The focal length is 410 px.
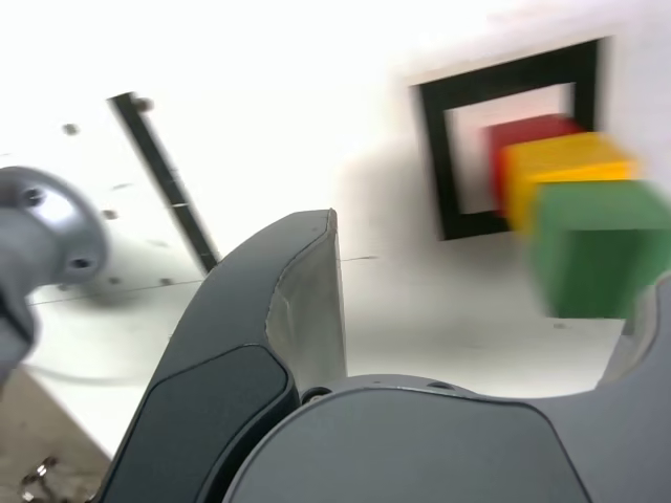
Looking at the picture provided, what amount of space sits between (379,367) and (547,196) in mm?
246

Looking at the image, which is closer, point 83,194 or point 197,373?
point 197,373

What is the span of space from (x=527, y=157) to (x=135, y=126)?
0.24 metres

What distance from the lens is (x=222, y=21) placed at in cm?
22.9

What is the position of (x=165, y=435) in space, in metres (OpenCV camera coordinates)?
(-0.026, 0.028, 0.062)

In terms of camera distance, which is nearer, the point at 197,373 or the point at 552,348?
the point at 197,373

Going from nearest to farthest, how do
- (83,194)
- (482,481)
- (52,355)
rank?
(482,481), (83,194), (52,355)

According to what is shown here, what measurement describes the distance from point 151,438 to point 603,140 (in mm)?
208

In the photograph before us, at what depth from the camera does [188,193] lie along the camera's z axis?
0.30 metres

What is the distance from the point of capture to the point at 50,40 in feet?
0.82

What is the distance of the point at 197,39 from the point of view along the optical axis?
23.7cm

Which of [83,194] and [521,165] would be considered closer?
[521,165]

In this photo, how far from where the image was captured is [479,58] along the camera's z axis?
0.721ft

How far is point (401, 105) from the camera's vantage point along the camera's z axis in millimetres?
240

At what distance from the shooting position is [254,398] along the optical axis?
0.07 metres

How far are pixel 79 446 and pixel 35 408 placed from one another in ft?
1.06

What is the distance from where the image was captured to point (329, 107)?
24.7 cm

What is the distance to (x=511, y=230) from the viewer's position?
272 mm

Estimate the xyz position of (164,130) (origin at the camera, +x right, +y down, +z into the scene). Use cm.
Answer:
(-11.2, -8.1, 27.1)

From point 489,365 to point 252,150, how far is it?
0.846 feet

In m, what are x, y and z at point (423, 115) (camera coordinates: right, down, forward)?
(0.054, -0.080, 0.241)

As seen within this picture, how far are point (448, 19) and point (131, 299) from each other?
330 millimetres

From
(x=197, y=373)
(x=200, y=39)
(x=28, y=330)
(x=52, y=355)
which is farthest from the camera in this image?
(x=52, y=355)
